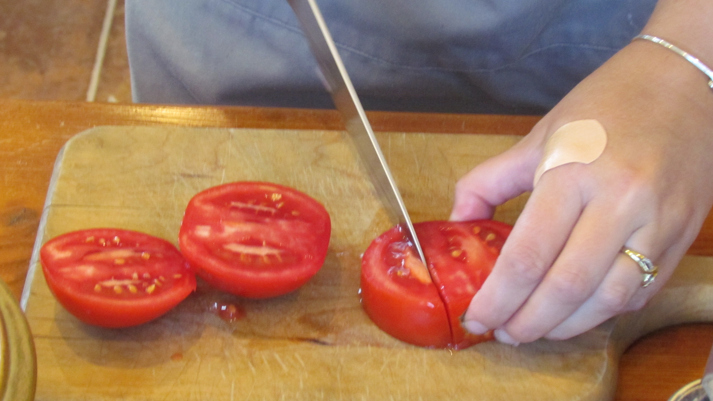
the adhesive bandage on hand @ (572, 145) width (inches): 0.8
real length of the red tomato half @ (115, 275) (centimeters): 7.1
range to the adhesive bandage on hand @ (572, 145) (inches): 16.3
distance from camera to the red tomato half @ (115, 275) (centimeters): 43.6
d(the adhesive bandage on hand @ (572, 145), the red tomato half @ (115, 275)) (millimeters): 218
